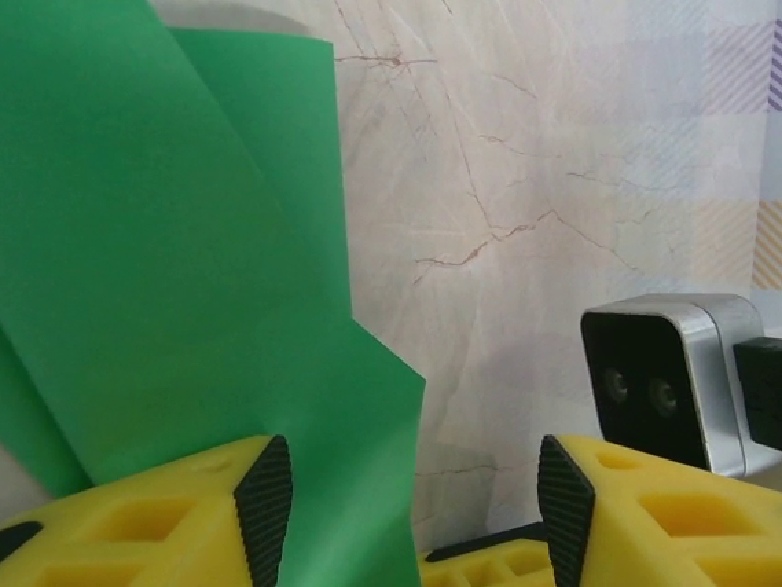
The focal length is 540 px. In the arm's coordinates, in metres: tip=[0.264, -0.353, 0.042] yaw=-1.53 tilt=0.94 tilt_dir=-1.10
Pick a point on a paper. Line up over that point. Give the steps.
Paper: pixel (142, 271)
Going straight down, the gripper lands at: (343, 437)
Gap right in the image ≈ -0.036 m
Gap up in the image ≈ 0.035 m
Image right, in the arm's axes = (cos(yaw), sin(yaw)) = (cos(-1.53), sin(-1.53)) = (0.041, -0.999)
Image up, in the arm's axes = (-sin(yaw), cos(yaw)) = (0.999, 0.041)
Move = gap right × image right + gap up × image up = -0.036 × (0.041, -0.999) + 0.035 × (0.999, 0.041) = (0.033, 0.037) m
New position = tip + move = (0.264, -0.353) + (0.033, 0.037) = (0.297, -0.316) m
Length of the move = √(0.033² + 0.037²) = 0.050 m
Lined up to begin with (within 0.02 m)? 0.050 ≥ 0.02, so no
